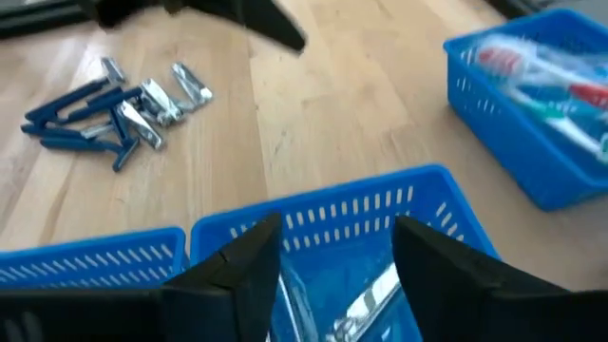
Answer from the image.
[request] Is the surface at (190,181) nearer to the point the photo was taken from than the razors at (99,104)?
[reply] Yes.
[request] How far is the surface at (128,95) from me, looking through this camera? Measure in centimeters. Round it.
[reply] Around 34 centimeters.
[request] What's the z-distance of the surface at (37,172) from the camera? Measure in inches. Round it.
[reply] Around 12 inches.
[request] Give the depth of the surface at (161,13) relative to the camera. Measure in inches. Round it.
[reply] Around 19 inches.
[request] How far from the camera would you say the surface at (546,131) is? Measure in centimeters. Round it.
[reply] Around 21 centimeters.
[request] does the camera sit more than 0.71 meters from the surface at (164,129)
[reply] No.
